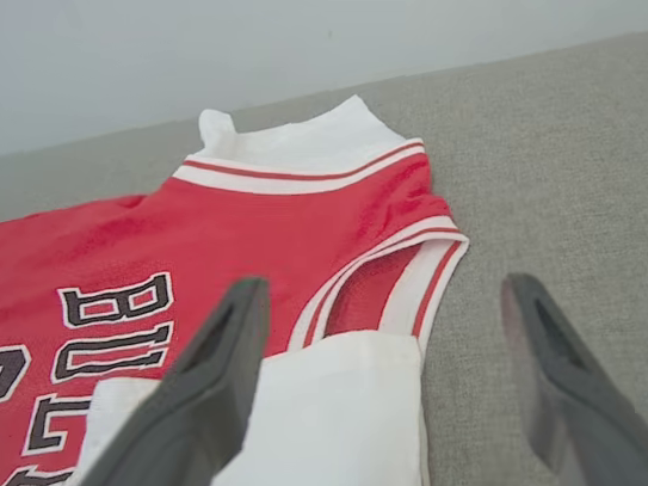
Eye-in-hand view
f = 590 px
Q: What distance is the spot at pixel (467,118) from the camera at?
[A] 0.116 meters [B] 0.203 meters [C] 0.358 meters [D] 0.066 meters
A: [C] 0.358 meters
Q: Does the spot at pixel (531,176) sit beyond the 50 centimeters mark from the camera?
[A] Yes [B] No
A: [B] No
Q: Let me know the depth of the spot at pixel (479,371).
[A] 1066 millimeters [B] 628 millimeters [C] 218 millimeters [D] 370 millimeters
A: [C] 218 millimeters
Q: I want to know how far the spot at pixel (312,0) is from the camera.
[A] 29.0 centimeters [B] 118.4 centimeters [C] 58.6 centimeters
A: [C] 58.6 centimeters
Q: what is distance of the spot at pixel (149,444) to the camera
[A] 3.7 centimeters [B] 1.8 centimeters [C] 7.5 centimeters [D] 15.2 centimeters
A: [C] 7.5 centimeters
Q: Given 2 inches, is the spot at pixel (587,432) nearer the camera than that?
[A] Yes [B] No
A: [B] No
